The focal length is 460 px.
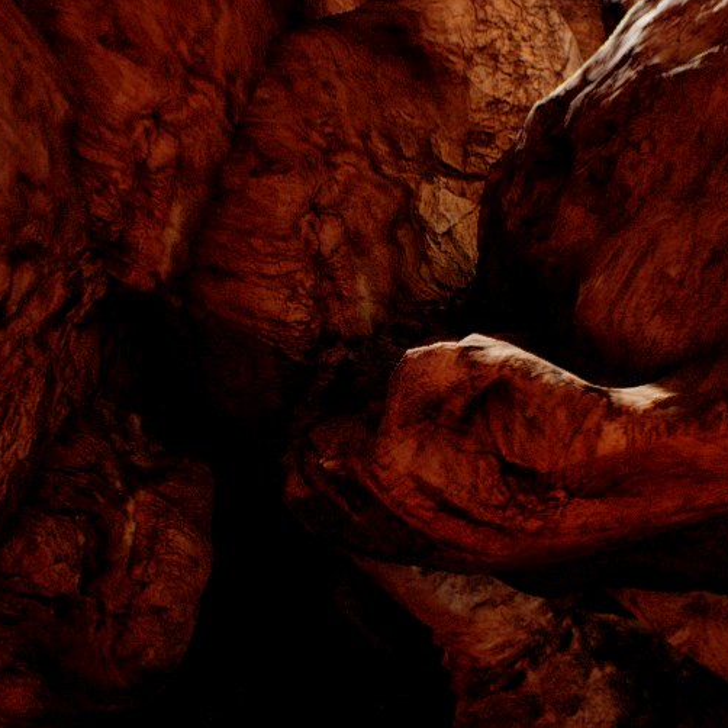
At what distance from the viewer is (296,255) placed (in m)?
13.4

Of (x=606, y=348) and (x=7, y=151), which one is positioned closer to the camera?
(x=606, y=348)

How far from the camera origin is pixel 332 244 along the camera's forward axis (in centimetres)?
1370

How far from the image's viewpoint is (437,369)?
6520 millimetres

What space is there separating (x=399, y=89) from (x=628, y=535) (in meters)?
13.0

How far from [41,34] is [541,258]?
1259 cm

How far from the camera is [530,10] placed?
52.5 feet

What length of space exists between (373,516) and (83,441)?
8.96 meters

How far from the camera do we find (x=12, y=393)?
33.2ft

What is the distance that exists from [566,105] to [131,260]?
11.5 m

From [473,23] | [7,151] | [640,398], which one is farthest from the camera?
[473,23]

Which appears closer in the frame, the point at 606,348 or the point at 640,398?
the point at 640,398

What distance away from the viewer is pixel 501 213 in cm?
1092

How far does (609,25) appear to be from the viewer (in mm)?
22092

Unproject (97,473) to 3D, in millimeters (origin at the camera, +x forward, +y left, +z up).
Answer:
(12240, 7466, -3079)

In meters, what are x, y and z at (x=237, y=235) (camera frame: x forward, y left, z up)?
(13.55, 3.76, 3.70)

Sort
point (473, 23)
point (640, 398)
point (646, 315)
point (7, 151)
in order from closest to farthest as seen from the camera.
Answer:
point (640, 398), point (646, 315), point (7, 151), point (473, 23)

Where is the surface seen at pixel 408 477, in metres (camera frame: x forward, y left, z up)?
(7.28, -0.67, -1.81)

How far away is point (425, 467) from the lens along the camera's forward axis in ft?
23.5

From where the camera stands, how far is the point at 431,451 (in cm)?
713

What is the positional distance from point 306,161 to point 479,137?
5991mm

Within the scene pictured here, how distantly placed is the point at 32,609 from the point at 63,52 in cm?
1353

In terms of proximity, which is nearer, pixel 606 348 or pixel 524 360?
pixel 524 360
